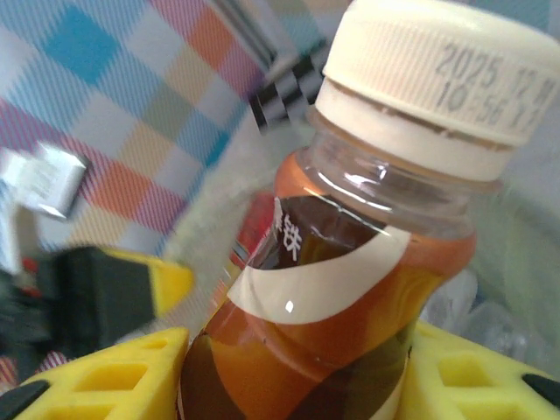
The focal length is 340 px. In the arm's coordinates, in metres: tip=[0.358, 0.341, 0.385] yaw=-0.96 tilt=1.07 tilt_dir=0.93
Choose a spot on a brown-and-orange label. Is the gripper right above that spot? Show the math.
Brown-and-orange label: pixel (324, 298)
Spot straight below the gripper: (281, 340)
Error right in the picture ≈ 0.026 m
Error up in the picture ≈ 0.002 m
Picture right, in the arm's axes = (cos(yaw), sin(yaw)) = (cos(-0.96), sin(-0.96)) = (0.574, -0.819)
Picture up, in the arm's axes = (-sin(yaw), cos(yaw)) = (0.819, 0.574)
Move = error right * picture right + error up * picture up = 0.026 * (0.574, -0.819) + 0.002 * (0.819, 0.574) = (0.017, -0.020) m
Goal = tip + move = (0.358, 0.341) + (0.017, -0.020) = (0.375, 0.321) m
Length of the move = sqrt(0.017^2 + (-0.020)^2) = 0.026 m
Lined up (within 0.02 m)? 0.026 >= 0.02, so no
